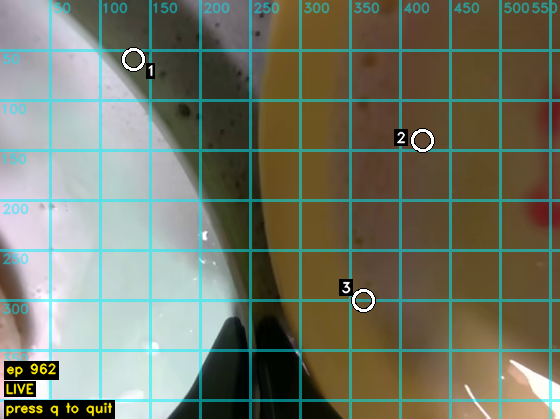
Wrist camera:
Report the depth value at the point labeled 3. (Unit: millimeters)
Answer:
It's roughly 91 mm from the lens.
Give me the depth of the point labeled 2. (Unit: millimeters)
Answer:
Approximately 80 mm.
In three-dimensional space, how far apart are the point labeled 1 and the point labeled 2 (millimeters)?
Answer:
The distance is about 66 mm.
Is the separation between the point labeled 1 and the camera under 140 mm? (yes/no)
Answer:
yes
